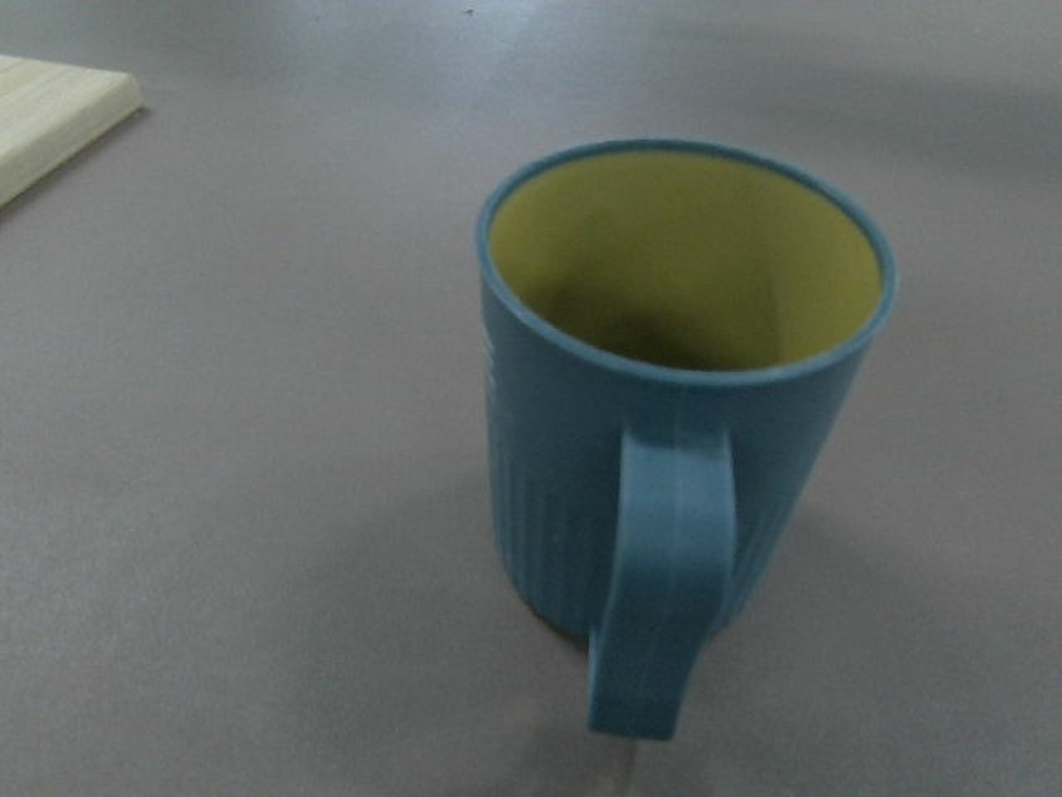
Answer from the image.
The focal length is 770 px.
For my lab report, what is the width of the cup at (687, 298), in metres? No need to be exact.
0.07 metres.
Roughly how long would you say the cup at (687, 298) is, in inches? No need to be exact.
5 inches.
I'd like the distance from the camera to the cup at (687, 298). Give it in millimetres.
201 millimetres.
